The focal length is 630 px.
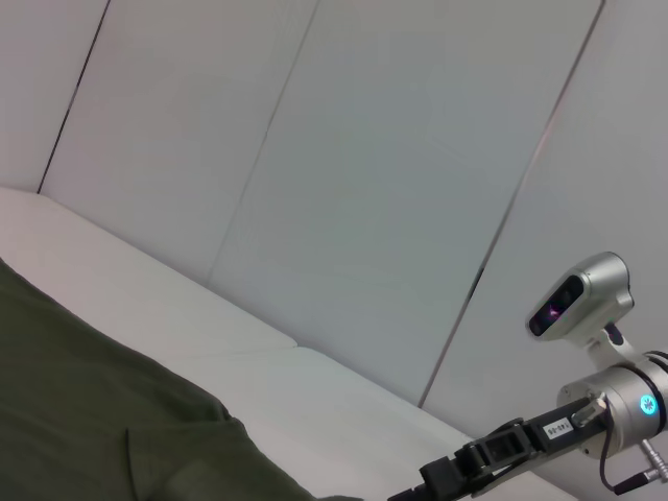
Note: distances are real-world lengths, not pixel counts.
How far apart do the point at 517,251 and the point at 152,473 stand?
1.872 feet

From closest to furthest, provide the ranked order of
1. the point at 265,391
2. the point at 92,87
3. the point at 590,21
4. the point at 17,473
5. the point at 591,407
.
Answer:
the point at 17,473 < the point at 591,407 < the point at 265,391 < the point at 590,21 < the point at 92,87

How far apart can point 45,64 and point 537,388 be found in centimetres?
90.6

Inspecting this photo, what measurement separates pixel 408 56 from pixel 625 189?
1.118 feet

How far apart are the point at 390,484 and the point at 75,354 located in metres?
0.301

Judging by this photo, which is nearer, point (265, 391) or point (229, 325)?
point (265, 391)

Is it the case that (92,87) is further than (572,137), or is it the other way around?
(92,87)

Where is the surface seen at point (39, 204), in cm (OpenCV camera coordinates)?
(-47.9, -8.5, 107.2)

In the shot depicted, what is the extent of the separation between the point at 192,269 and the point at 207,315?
0.187 meters

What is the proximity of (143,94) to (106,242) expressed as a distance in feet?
0.863

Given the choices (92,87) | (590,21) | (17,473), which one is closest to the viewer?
(17,473)

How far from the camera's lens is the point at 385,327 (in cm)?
89.5

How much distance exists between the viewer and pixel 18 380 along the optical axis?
0.468 meters

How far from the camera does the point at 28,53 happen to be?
102.1 cm

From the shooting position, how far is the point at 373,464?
605mm

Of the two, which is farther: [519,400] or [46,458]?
[519,400]

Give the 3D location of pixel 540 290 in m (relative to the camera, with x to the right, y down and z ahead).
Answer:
(0.274, 0.046, 0.820)

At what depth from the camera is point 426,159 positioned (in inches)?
34.85

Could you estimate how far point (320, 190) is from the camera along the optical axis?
944 mm

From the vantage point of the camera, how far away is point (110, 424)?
1.513 ft

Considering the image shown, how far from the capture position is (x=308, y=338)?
93.7 centimetres

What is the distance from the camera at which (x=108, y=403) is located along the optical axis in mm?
490

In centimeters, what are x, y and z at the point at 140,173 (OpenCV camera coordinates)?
(-31.1, -13.6, 107.1)
